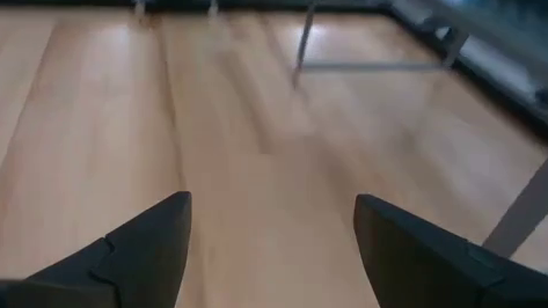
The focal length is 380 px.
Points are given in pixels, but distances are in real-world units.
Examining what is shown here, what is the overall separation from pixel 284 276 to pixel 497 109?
1.207ft

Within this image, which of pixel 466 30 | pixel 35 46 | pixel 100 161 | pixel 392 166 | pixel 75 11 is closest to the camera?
pixel 466 30

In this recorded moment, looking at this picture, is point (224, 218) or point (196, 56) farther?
point (196, 56)

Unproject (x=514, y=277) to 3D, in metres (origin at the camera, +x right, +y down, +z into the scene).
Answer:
(0.039, 0.020, 0.064)

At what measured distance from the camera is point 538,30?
0.214 metres

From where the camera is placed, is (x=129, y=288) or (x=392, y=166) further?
(x=392, y=166)

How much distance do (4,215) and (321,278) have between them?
219 millimetres

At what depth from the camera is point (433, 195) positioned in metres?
0.333

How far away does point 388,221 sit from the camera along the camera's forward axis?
8.8cm

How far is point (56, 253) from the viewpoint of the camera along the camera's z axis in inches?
9.07

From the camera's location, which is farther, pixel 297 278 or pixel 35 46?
pixel 35 46

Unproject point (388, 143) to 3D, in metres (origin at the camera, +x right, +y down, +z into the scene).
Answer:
(0.113, -0.011, 0.382)

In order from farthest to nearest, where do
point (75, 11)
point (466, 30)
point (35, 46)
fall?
point (75, 11) > point (35, 46) > point (466, 30)

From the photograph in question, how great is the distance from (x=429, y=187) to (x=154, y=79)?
0.964ft

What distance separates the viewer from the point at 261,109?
39.0 centimetres

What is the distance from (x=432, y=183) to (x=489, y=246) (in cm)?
12.3

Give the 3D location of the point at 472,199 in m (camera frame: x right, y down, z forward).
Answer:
(0.169, 0.039, 0.337)

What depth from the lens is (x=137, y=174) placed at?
0.293 metres

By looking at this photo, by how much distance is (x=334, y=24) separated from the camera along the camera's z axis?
23.72 inches

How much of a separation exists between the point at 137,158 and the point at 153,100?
0.291 ft

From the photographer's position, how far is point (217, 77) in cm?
42.5

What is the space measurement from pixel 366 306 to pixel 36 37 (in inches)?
18.14

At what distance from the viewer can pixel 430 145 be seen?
1.279 feet
